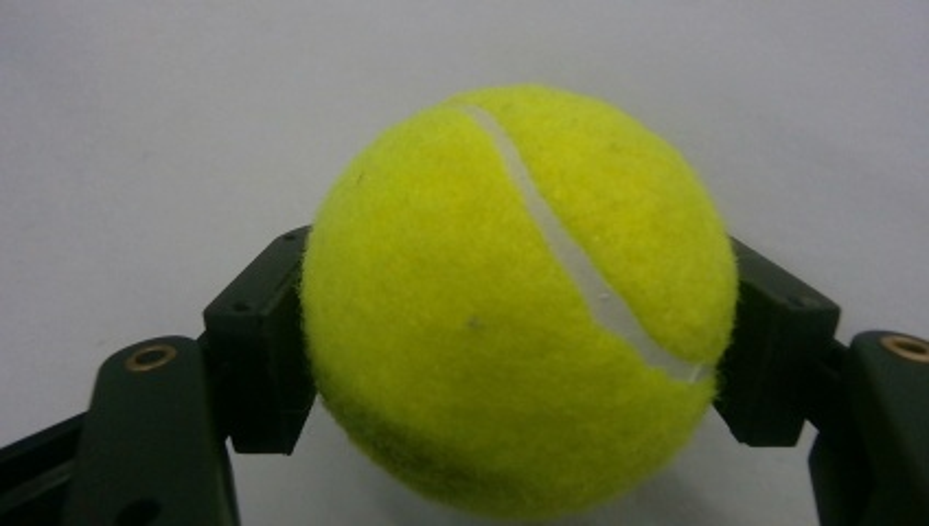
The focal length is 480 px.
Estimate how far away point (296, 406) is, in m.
0.081
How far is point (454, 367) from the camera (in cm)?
6.0
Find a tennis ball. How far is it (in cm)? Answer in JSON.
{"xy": [518, 290], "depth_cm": 5.8}
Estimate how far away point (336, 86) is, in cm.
16.0
